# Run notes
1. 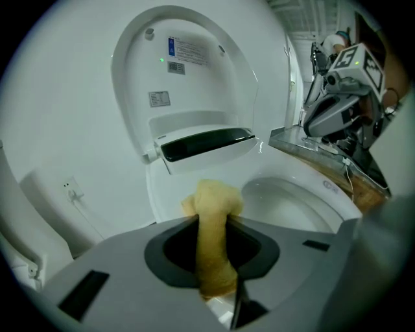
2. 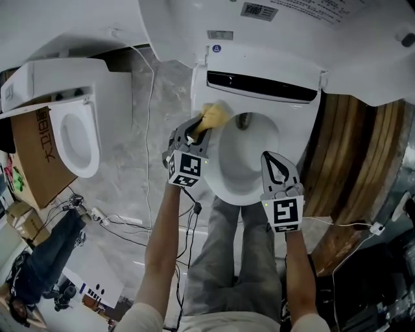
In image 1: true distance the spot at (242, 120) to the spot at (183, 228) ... 0.405 meters
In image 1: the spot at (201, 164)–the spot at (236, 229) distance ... 0.138 meters
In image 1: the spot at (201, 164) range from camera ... 0.191 meters
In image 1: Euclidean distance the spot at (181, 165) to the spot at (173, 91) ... 0.194 meters
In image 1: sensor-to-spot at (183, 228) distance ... 0.069 meters
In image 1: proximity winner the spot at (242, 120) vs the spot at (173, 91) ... The spot at (173, 91)
